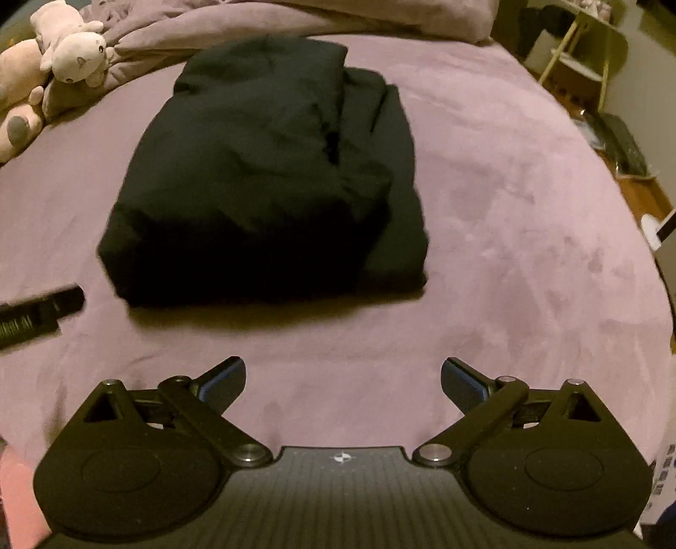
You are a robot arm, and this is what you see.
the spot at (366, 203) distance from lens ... 7.0in
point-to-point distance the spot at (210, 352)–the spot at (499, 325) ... 8.6in
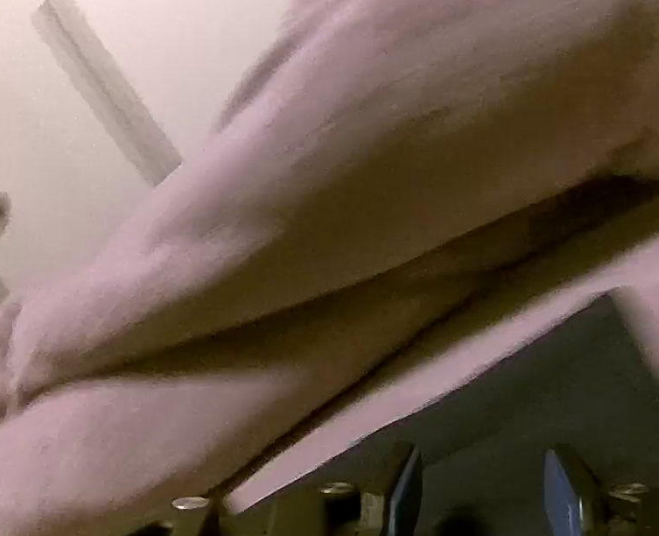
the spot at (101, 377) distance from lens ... 15.4in
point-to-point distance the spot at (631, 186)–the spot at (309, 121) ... 6.2in
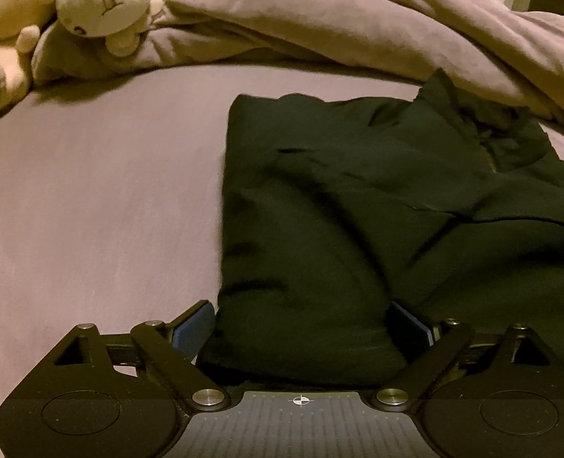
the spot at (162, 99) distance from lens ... 14.4in
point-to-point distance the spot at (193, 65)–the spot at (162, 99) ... 4.8in
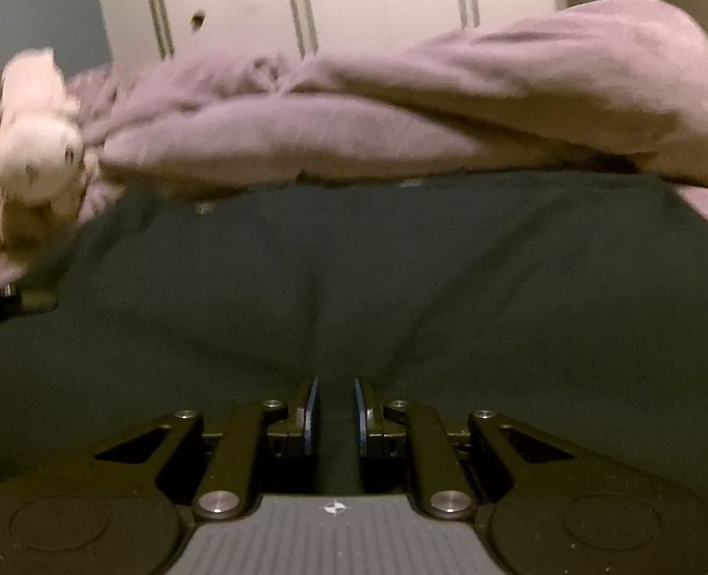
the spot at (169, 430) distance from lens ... 3.0in
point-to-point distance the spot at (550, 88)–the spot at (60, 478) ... 18.8in
